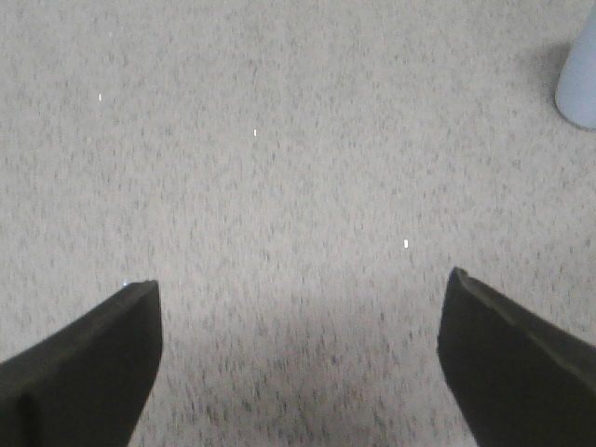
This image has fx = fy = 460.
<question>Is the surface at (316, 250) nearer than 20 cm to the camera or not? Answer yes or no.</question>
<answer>no</answer>
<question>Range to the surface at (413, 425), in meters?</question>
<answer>0.260 m</answer>
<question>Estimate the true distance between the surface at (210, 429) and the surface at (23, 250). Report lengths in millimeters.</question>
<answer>179 mm</answer>
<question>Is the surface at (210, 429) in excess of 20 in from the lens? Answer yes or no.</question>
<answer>no</answer>
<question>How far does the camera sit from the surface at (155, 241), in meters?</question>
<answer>0.318 m</answer>
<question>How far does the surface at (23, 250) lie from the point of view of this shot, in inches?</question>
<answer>12.5 in</answer>
